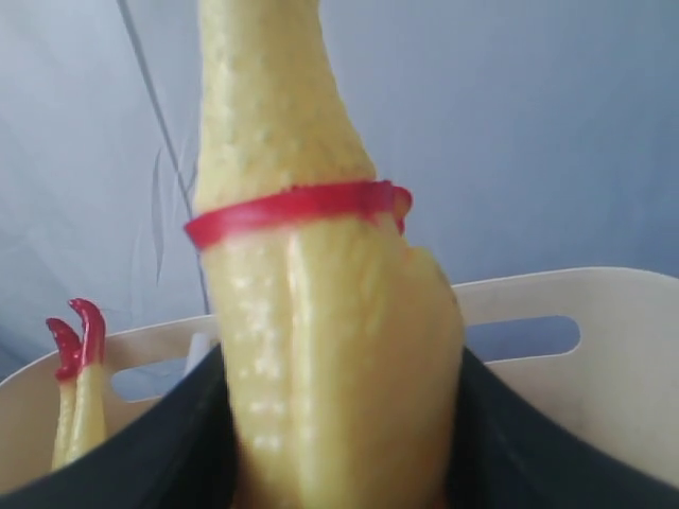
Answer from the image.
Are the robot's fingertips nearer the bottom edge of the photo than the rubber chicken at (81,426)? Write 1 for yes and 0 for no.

0.

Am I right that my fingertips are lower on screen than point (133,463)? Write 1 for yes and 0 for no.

0.

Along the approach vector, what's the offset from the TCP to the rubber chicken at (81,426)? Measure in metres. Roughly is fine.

0.13 metres.

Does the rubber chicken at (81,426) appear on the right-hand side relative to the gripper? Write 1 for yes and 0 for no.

0

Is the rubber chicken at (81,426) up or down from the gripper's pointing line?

Down.

